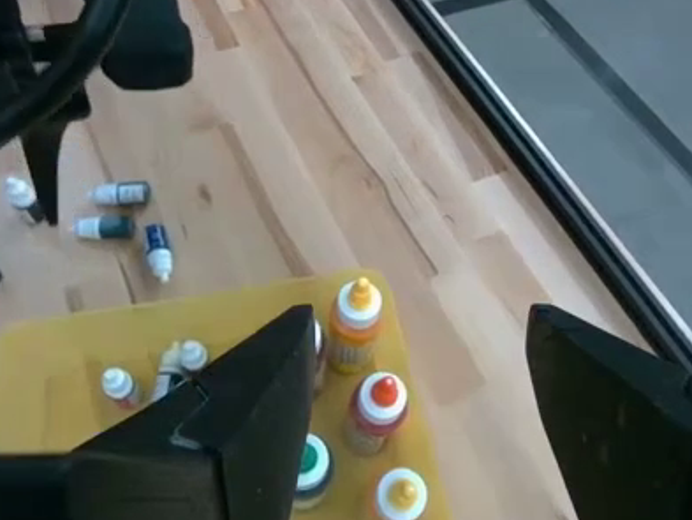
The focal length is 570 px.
Q1. Please tell me whether pixel x=520, y=441 or pixel x=560, y=249 is farther from the camera.
A1. pixel x=560, y=249

Q2. From where this photo was taken, how far away is pixel x=115, y=341 in centimetres? Just the number.
A2. 43.8

Q3. does pixel x=636, y=201 exceed 78 cm in distance from the camera
A3. Yes

Q4. how far away is pixel x=453, y=325 from the camera in this shot
[centimetres] Just the number.
A4. 45.8

